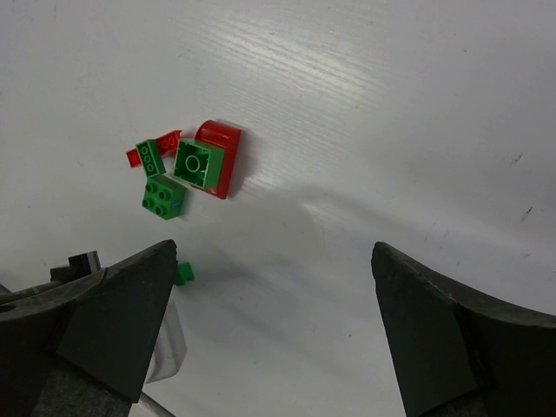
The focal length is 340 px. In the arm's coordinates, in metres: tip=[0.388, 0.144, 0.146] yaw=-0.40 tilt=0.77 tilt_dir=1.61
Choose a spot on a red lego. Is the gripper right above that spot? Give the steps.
Red lego: at (217, 134)
Spot straight below the gripper: (344, 200)
Error right in the picture ~ -0.101 m
Error up in the picture ~ 0.052 m
Picture right, in the arm's axes = (cos(yaw), sin(yaw)) = (cos(-0.40), sin(-0.40)) = (0.921, -0.389)
Picture up, in the arm's axes = (-sin(yaw), cos(yaw)) = (0.389, 0.921)
Move = error right * picture right + error up * picture up = -0.101 * (0.921, -0.389) + 0.052 * (0.389, 0.921) = (-0.073, 0.087) m
Target = tip + move = (0.388, 0.144) + (-0.073, 0.087) = (0.315, 0.231) m
Length of the move = sqrt((-0.073)**2 + 0.087**2) = 0.114 m
Lined up (within 0.02 m)? 0.114 >= 0.02, so no
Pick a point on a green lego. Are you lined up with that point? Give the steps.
Green lego: at (197, 165)
Spot straight below the gripper: (344, 200)
Error right in the picture ~ -0.111 m
Error up in the picture ~ 0.027 m
Picture right, in the arm's axes = (cos(yaw), sin(yaw)) = (cos(-0.40), sin(-0.40)) = (0.921, -0.389)
Picture up, in the arm's axes = (-sin(yaw), cos(yaw)) = (0.389, 0.921)
Move = error right * picture right + error up * picture up = -0.111 * (0.921, -0.389) + 0.027 * (0.389, 0.921) = (-0.092, 0.068) m
Target = tip + move = (0.388, 0.144) + (-0.092, 0.068) = (0.296, 0.212) m
Length of the move = sqrt((-0.092)**2 + 0.068**2) = 0.114 m
Lined up (within 0.02 m)? 0.114 >= 0.02, so no
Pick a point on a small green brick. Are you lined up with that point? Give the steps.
Small green brick: at (149, 154)
Spot straight below the gripper: (344, 200)
Error right in the picture ~ -0.169 m
Error up in the picture ~ 0.035 m
Picture right, in the arm's axes = (cos(yaw), sin(yaw)) = (cos(-0.40), sin(-0.40)) = (0.921, -0.389)
Picture up, in the arm's axes = (-sin(yaw), cos(yaw)) = (0.389, 0.921)
Move = error right * picture right + error up * picture up = -0.169 * (0.921, -0.389) + 0.035 * (0.389, 0.921) = (-0.142, 0.098) m
Target = tip + move = (0.388, 0.144) + (-0.142, 0.098) = (0.246, 0.242) m
Length of the move = sqrt((-0.142)**2 + 0.098**2) = 0.173 m
Lined up (within 0.02 m)? 0.173 >= 0.02, so no
